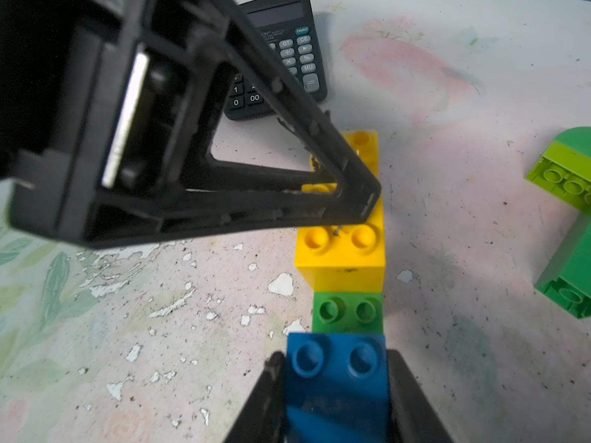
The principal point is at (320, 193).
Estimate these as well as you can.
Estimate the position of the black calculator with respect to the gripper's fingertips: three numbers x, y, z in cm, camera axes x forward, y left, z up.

(26.2, 6.1, 27.2)

